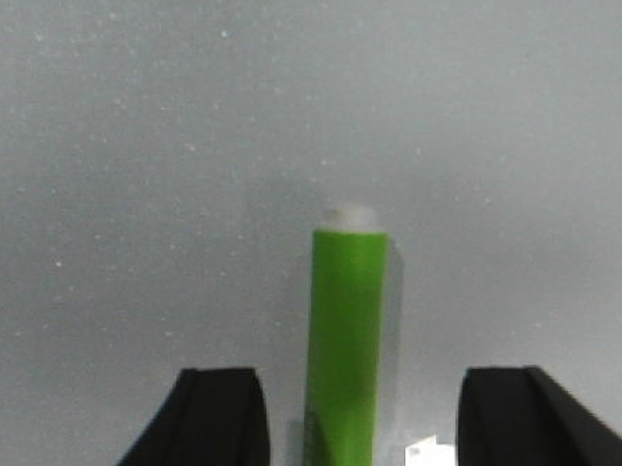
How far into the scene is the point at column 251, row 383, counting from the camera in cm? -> approximately 10.5 centimetres
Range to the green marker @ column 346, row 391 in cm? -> approximately 13.9 centimetres
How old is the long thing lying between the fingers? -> Can't tell its age from a photo.
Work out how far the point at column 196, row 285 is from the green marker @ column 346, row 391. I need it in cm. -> approximately 4.3 centimetres
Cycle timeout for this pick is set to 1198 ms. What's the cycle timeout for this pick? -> 1198 ms
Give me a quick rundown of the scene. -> A long green object with a pale grey end lies on a grey speckled surface, running up from the bottom edge of the frame. Two dark gripper fingers show at the bottom, one on each side of it. A bit of something white is also visible at the bottom edge, near the right finger.
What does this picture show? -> A gripper's view of a green stick-like object with a pale tip on a grey speckled surface, between two dark fingers.
